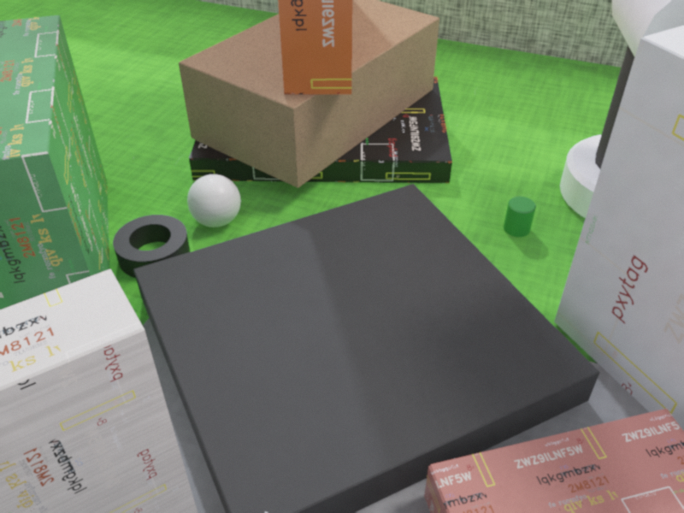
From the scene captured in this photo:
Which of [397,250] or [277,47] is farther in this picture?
[277,47]

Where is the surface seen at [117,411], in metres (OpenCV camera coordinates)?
(-0.082, 0.057, 0.247)

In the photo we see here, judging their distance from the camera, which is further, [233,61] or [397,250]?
[233,61]

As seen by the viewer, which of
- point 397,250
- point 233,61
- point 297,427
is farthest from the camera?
point 233,61

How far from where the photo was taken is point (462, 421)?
0.383 metres

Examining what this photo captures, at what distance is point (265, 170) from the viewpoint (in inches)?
22.73

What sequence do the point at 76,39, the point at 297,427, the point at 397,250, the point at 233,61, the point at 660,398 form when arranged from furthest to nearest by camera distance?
the point at 76,39, the point at 233,61, the point at 397,250, the point at 660,398, the point at 297,427

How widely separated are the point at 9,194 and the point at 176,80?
40.9 centimetres

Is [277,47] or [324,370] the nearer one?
[324,370]

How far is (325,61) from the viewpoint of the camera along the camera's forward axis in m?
0.509

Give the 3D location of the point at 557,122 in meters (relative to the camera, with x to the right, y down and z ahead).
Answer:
(0.218, -0.136, 0.686)

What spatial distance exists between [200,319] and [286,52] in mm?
209

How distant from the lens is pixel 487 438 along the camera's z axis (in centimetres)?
39.4

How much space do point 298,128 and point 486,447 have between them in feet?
0.906

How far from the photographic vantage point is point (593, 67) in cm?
77.6

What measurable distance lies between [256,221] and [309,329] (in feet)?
0.528

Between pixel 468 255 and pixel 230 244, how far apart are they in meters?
0.173

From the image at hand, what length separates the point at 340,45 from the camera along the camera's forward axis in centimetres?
50.1

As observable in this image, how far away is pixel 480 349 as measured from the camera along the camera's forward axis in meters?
0.423

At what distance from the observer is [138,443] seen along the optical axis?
0.865 feet

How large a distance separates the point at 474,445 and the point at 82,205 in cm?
29.3

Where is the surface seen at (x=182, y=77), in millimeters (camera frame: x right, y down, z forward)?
(-136, -153, 578)

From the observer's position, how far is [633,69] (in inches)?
13.78
